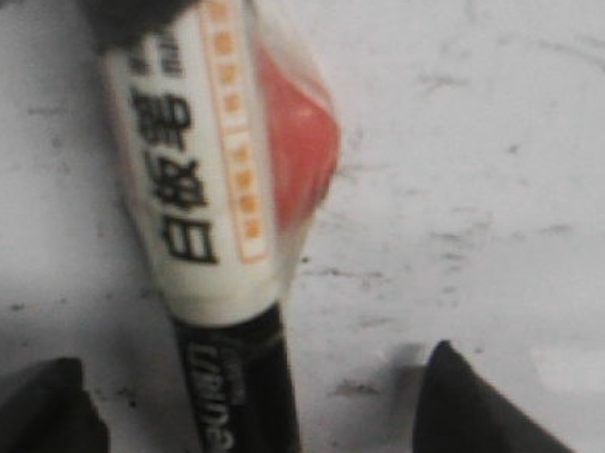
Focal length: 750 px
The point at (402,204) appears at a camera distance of 0.112m.
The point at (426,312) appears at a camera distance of 0.121m.
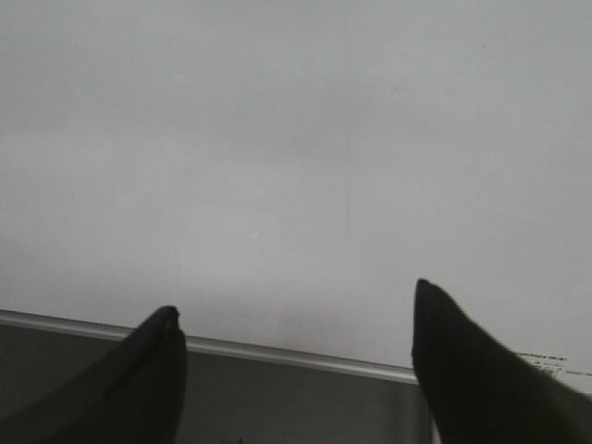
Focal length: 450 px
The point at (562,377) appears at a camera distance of 0.411m.
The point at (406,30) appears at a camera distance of 0.276m.
